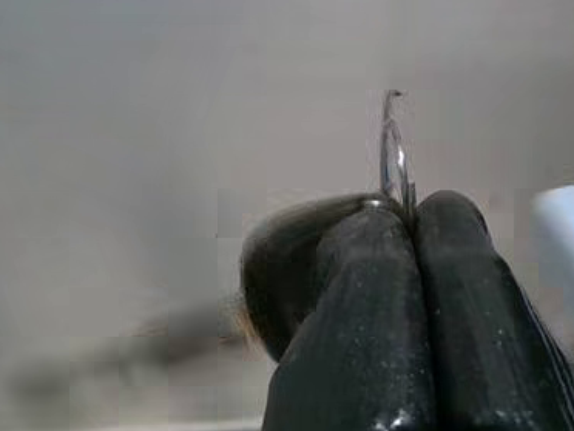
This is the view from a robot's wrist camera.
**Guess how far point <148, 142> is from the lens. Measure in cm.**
79.7 cm

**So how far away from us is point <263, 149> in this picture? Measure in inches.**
30.9 in

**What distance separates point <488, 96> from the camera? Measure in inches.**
29.2 in

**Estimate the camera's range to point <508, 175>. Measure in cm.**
78.4 cm

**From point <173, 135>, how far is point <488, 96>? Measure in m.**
0.390 m

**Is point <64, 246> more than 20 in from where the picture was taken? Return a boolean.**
True

